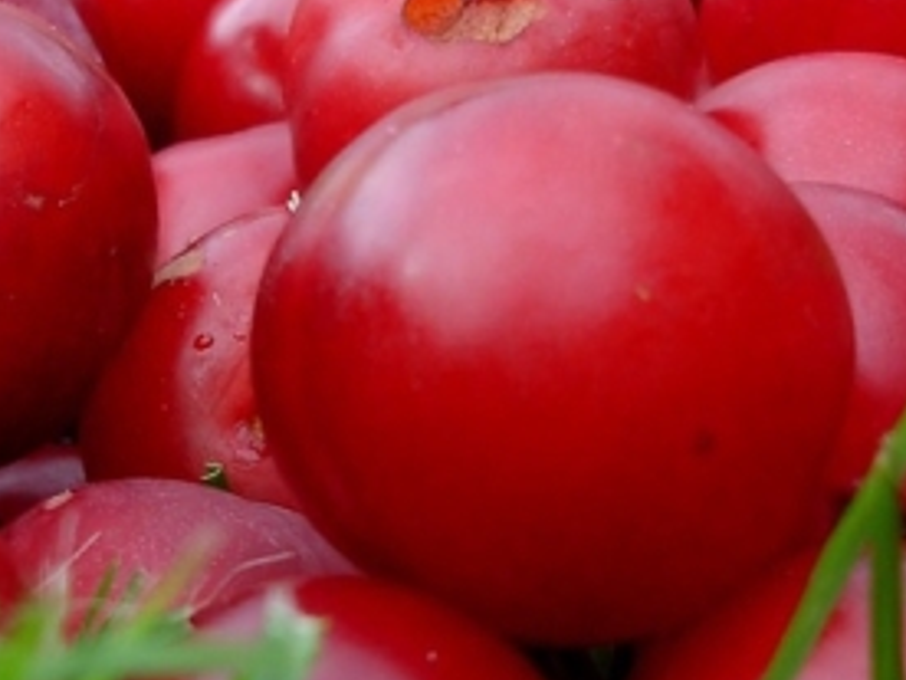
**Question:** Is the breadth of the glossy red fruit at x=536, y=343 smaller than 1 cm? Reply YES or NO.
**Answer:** NO

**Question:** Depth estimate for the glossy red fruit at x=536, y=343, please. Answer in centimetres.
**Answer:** 19.3

